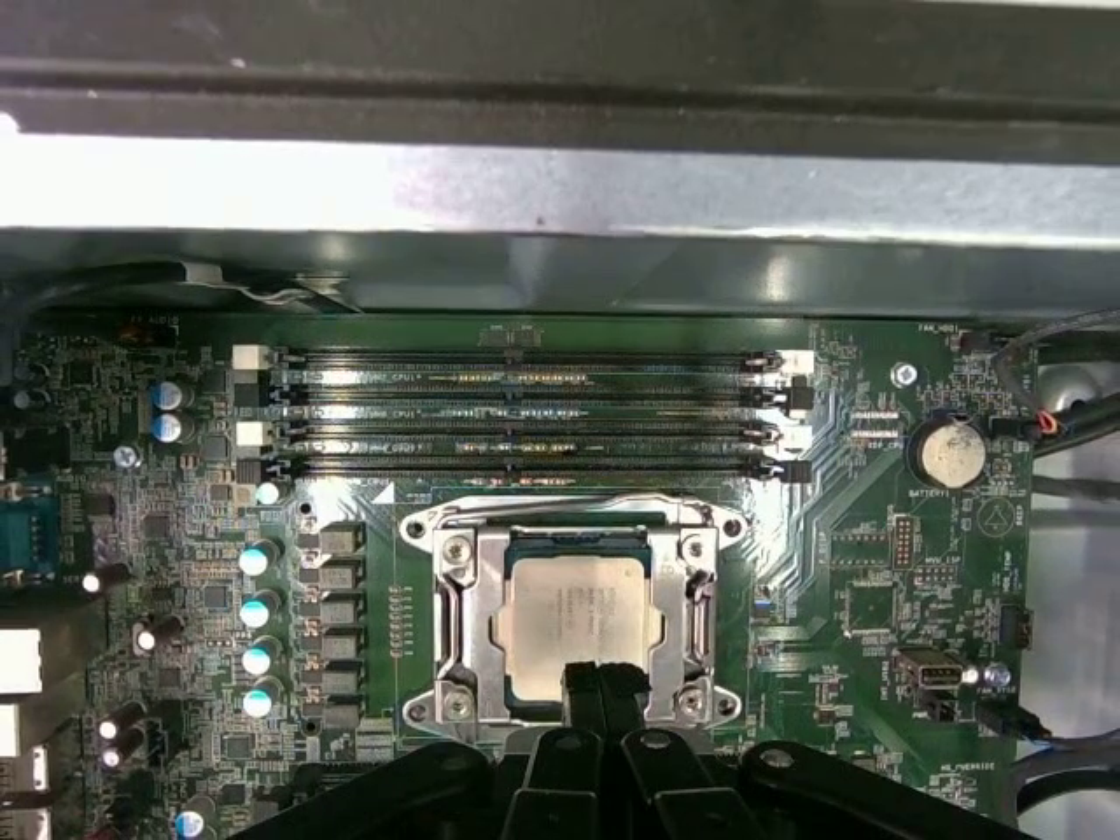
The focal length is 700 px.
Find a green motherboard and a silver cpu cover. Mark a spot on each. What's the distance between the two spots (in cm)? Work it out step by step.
Green motherboard: at (289, 436), depth ≈ 19.1 cm
Silver cpu cover: at (534, 599), depth ≈ 20.0 cm
Offset across the image ≈ 8.2 cm
Depth offset = 20.0 − 19.1 = 0.9 cm
Total distance = √(offset across the image² + depth offset²) = √(8.2² + 0.9²) = 8.2 cm
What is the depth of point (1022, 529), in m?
0.216
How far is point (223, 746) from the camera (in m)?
0.205
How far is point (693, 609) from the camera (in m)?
0.205
